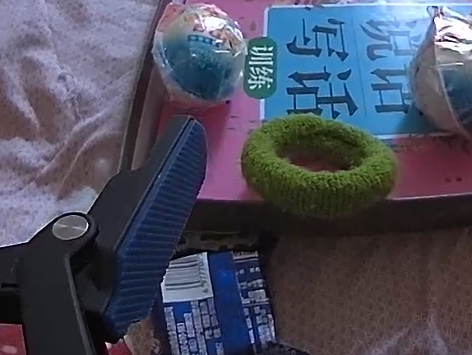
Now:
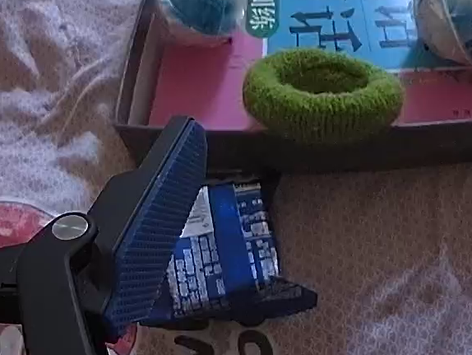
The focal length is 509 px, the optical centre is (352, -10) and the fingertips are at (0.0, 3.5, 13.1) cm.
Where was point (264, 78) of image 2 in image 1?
[262, 151]
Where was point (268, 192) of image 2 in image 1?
[265, 257]
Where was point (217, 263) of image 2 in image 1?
[216, 328]
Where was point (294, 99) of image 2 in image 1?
[292, 176]
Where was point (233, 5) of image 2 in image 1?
[232, 70]
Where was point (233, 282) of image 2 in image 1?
[231, 346]
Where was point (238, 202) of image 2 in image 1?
[236, 269]
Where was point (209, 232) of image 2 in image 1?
[208, 298]
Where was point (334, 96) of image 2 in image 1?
[331, 175]
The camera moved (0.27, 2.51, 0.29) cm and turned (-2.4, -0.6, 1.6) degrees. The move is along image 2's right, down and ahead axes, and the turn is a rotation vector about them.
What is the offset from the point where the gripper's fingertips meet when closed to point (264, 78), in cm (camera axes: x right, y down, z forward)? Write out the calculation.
In image 1: (262, 151)
Lens distortion: too large to triangulate
Depth ≈ 21.3 cm
Right of the camera = (x - centre x) * depth / focal length = (264 - 352) * 21.3 / 509 = -3.7 cm
Down from the camera = (y - centre y) * depth / focal length = (78 - (-10)) * 21.3 / 509 = 3.7 cm
Offset = (right, down, depth) - fingertips = (-3.7, 3.7, 21.3) - (0.0, 3.5, 13.1) = (-3.7, 0.2, 8.2) cm
Between the fingers? no
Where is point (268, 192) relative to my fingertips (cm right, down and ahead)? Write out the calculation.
In image 1: (265, 257)
Lens distortion: too large to triangulate
Depth ≈ 20.2 cm
Right of the camera ≈ -3.6 cm
Down from the camera ≈ 8.5 cm
Offset = (right, down, depth) - fingertips = (-3.6, 8.5, 20.2) - (0.0, 3.5, 13.1) = (-3.6, 5.0, 7.1) cm
Between the fingers? no
